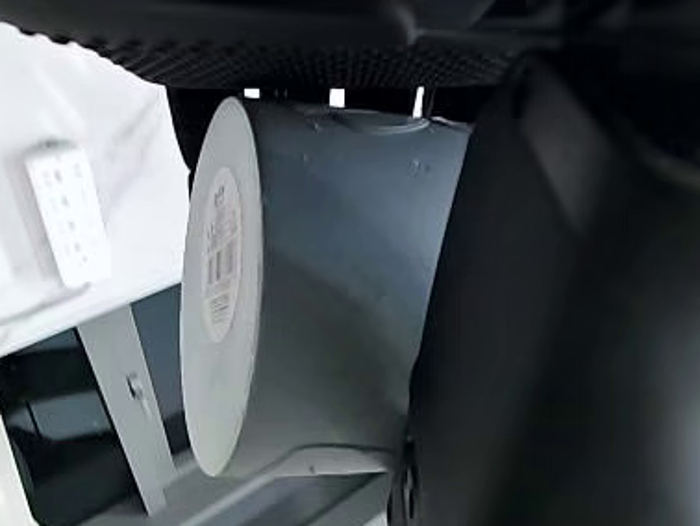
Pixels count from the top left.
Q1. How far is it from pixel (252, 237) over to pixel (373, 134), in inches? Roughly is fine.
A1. 1 in

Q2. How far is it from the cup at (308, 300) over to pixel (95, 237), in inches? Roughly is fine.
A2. 33 in

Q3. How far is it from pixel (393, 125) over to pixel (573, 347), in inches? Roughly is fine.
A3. 2 in

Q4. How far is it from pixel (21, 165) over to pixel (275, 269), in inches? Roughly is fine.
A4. 30 in

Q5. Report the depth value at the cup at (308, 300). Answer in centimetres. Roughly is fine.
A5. 8 cm

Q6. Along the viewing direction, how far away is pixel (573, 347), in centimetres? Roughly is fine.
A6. 5 cm

